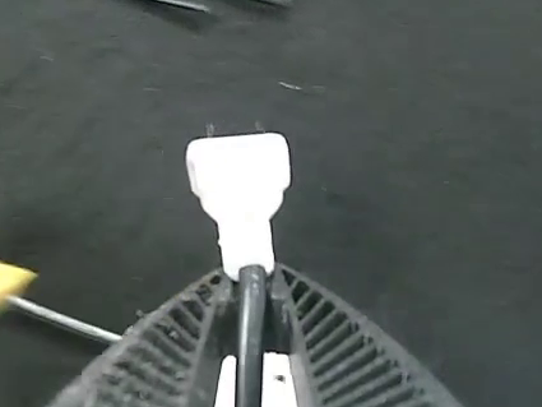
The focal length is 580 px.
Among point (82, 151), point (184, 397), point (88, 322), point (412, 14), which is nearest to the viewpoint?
point (184, 397)

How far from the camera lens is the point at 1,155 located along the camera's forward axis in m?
0.213

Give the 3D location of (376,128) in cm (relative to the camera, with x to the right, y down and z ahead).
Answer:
(4.1, -2.9, 22.5)

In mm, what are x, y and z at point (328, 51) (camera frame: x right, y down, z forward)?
(24, -63, 238)

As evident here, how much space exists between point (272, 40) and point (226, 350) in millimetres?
157

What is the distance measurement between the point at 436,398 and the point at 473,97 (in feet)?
0.572

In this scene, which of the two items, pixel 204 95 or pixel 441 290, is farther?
pixel 204 95

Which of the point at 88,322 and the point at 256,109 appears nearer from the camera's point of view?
the point at 88,322

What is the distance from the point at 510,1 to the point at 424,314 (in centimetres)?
15.1

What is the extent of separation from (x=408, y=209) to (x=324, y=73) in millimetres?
66

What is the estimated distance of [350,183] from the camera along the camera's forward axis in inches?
8.45

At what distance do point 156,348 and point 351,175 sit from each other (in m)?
0.131

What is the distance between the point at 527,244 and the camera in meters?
0.208

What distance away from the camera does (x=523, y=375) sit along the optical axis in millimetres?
189

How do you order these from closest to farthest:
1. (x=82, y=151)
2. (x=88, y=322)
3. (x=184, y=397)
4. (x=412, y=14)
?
(x=184, y=397) < (x=88, y=322) < (x=82, y=151) < (x=412, y=14)

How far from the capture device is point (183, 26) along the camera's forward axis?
239mm

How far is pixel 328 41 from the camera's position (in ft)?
0.789

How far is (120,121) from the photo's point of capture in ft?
0.722

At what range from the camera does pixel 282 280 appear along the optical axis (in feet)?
0.408

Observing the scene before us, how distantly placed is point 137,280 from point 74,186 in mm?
42

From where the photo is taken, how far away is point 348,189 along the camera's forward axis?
213mm

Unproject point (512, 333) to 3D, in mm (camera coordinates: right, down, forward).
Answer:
(82, 44, 194)

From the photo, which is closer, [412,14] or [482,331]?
[482,331]
